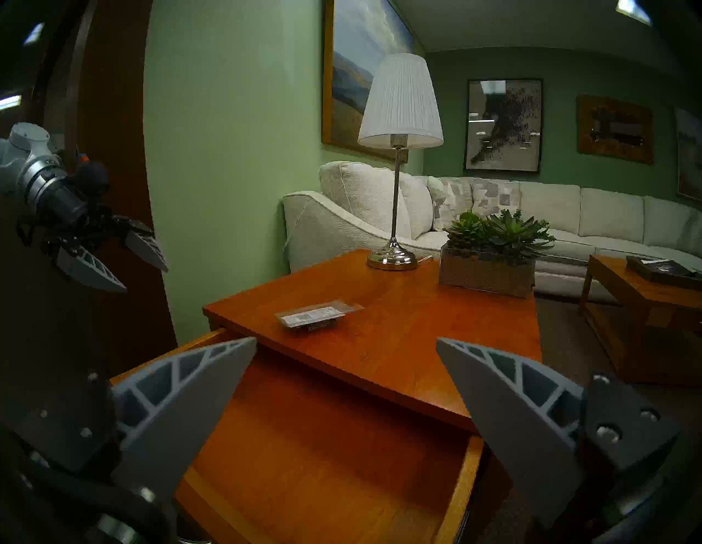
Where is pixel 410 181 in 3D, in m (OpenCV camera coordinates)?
(0.440, -0.609, 1.797)

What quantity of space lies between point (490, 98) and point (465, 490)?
3.498m

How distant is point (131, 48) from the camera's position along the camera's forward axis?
0.493 meters

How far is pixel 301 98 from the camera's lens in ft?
3.765

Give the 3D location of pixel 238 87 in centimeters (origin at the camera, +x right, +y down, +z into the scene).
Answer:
(-38.5, -65.2, 86.8)

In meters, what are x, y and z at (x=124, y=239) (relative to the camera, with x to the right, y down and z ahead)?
(-0.306, -0.042, 0.330)

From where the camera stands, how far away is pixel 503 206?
2362mm

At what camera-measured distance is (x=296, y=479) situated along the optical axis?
286mm

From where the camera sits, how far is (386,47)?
5.678 ft

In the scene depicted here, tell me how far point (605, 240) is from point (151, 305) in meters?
2.997

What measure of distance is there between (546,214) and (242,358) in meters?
2.966

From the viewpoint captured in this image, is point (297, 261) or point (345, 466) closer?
point (345, 466)

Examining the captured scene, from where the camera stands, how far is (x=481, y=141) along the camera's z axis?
9.120ft

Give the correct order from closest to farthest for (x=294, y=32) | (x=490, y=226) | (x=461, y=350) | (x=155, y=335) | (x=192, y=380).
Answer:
1. (x=192, y=380)
2. (x=461, y=350)
3. (x=490, y=226)
4. (x=155, y=335)
5. (x=294, y=32)

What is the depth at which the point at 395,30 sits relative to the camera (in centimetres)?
185.0

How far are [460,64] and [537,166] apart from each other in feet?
4.698

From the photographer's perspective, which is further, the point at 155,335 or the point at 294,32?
the point at 294,32

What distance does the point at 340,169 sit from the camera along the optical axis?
106.7 centimetres

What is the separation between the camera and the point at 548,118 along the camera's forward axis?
2393 mm

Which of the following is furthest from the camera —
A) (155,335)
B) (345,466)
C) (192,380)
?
(155,335)

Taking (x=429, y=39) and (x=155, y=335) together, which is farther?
(x=429, y=39)

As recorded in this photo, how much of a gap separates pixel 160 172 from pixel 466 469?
0.938 metres

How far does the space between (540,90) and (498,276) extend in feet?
10.217
